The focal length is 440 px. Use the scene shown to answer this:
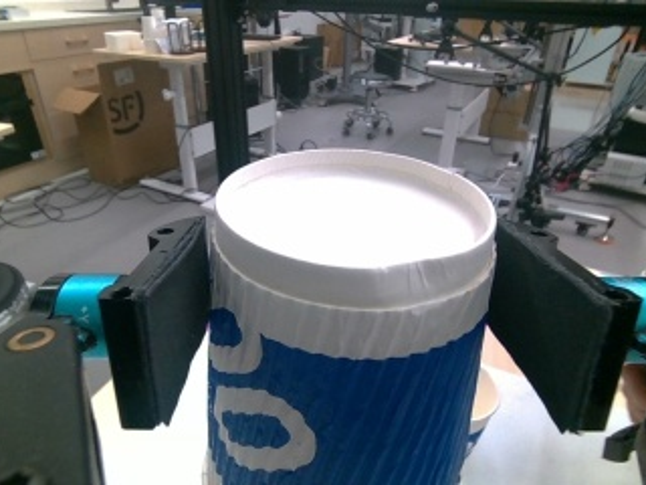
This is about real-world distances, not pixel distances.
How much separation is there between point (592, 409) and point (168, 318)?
7.3cm

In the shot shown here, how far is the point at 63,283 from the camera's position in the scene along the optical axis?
0.083 meters

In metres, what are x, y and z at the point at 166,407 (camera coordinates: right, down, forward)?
(-0.028, 0.029, 0.076)

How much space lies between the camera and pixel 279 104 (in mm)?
3967

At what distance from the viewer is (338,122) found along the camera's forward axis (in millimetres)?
3623

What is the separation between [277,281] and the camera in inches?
3.02

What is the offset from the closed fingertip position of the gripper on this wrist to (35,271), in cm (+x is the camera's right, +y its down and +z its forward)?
(-116.4, 11.2, 159.1)

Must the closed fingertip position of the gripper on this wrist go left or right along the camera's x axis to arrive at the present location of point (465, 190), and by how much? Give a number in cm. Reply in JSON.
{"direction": "right", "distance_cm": 2.7}

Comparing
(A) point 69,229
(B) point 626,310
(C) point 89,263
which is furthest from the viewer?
(A) point 69,229

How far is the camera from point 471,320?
0.084m

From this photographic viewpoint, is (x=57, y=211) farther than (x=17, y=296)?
Yes

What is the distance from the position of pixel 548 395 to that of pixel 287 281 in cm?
5.1

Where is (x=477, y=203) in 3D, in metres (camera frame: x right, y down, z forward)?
(0.034, -0.009, 0.098)

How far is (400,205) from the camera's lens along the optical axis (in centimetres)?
10.0

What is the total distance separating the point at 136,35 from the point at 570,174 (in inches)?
98.18

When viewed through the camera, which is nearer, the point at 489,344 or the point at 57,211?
the point at 489,344

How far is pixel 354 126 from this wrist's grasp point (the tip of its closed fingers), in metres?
3.542

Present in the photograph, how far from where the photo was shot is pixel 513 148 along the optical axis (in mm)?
3206

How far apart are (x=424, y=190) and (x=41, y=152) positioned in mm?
2796

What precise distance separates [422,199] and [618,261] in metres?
2.244

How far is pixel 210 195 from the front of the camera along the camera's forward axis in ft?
7.581

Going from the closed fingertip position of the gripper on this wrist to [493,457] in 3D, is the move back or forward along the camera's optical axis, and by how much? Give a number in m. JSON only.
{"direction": "forward", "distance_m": 0.323}

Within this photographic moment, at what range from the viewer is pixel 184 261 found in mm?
83

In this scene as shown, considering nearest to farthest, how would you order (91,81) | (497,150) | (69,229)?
(69,229), (91,81), (497,150)

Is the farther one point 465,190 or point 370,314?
point 465,190

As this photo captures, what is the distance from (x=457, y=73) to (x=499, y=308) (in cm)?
149.0

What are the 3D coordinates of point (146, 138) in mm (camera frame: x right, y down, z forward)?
(-983, -578, 2385)
